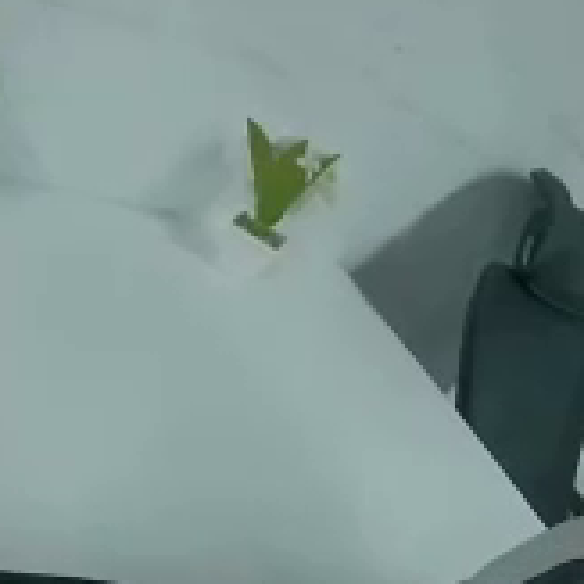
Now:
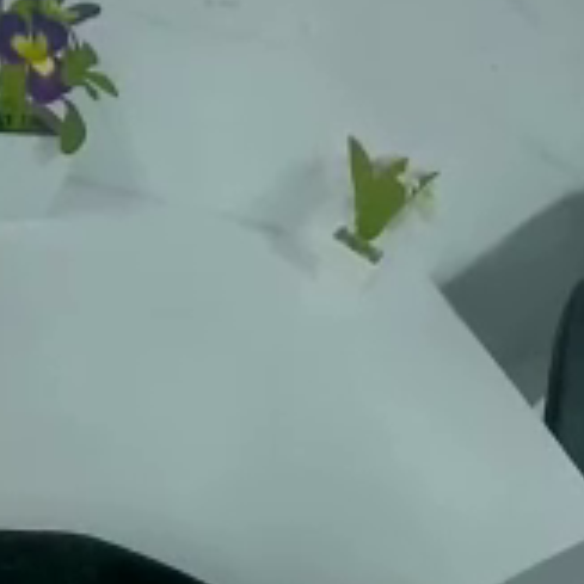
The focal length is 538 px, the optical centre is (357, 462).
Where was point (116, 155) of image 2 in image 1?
[3, 143]
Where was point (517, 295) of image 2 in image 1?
[425, 278]
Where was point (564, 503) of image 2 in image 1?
[478, 486]
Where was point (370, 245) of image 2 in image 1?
[272, 230]
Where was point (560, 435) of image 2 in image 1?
[472, 419]
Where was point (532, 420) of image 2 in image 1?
[444, 406]
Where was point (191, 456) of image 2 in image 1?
[78, 457]
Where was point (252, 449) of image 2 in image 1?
[144, 446]
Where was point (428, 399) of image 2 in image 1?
[333, 386]
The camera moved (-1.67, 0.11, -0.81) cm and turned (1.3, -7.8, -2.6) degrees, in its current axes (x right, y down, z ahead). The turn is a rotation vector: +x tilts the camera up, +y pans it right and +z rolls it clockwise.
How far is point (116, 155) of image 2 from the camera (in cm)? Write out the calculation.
Same point in image 1: (3, 143)
Lens distortion: too large to triangulate
Depth by eye ~ 40.1 cm
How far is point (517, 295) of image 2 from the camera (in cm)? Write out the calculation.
Same point in image 1: (425, 278)
Lens distortion: too large to triangulate
Depth by eye ~ 78.6 cm
